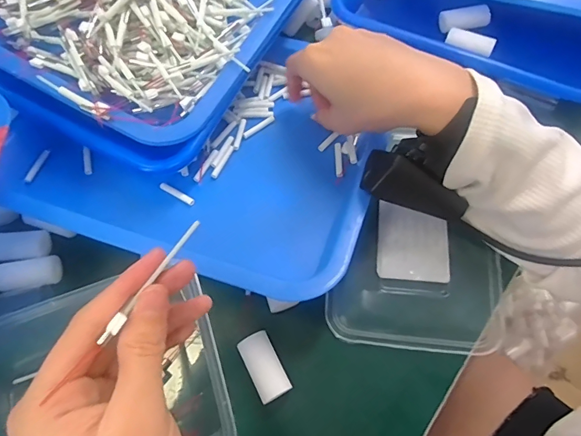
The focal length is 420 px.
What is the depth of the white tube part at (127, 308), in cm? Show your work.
Edges: (194, 221), (100, 346)
True span ~ 7.2 cm
Span in the image = sqrt((194 - 100)**2 + (346 - 221)**2) = 156 px
Depth = focal length * true span / span in the image = 420 * 7.2 / 156 = 19.4 cm
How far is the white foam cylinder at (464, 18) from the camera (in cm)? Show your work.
Edges: (438, 23), (491, 15)
True span ~ 4.9 cm
Span in the image = sqrt((491 - 438)**2 + (23 - 15)**2) = 54 px
Depth = focal length * true span / span in the image = 420 * 4.9 / 54 = 38.1 cm
